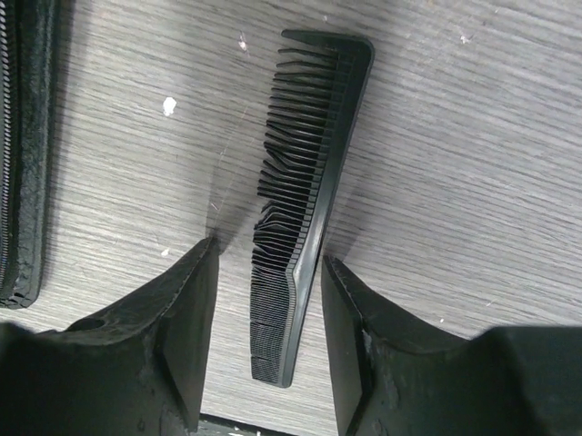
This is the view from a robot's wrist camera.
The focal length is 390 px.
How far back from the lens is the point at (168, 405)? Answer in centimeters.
Approx. 6.7 cm.
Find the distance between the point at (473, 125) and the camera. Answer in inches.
Approx. 4.3 in.
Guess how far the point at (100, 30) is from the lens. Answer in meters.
Approx. 0.100 m.
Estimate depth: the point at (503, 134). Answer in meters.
Approx. 0.111 m.
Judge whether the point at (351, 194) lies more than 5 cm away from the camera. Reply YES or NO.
YES.
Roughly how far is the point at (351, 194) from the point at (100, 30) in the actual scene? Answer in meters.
Approx. 0.085 m.
